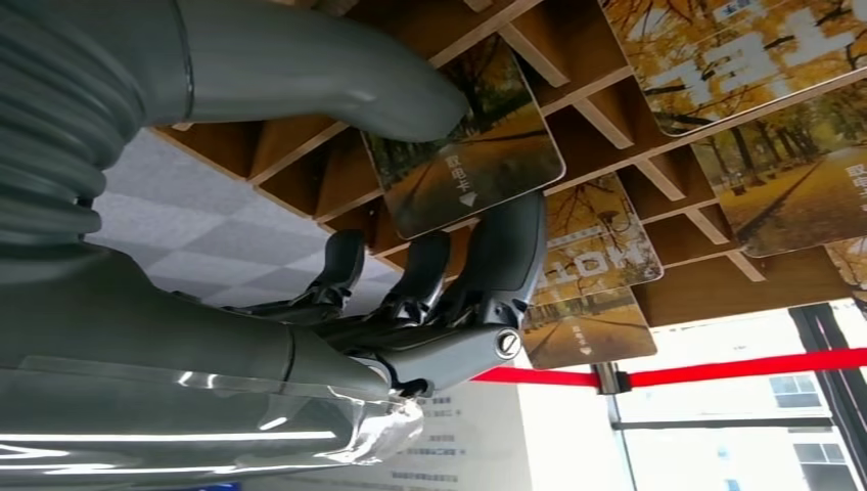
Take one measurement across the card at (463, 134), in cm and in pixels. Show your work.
Physical size ≈ 4.7 cm
Edges: (376, 173), (535, 103)
Size in pixels = √((535 − 376)² + (173 − 103)²) = 174 px
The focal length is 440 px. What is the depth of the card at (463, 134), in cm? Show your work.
Distance from the camera = focal length × physical size / size in pixels = 440 × 4.7 / 174 = 11.9 cm
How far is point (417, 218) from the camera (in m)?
0.121
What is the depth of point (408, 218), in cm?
12.2
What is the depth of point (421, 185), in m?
0.120
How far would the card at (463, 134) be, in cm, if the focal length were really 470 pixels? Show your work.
Distance from the camera = focal length × physical size / size in pixels = 470 × 4.7 / 174 = 12.7 cm
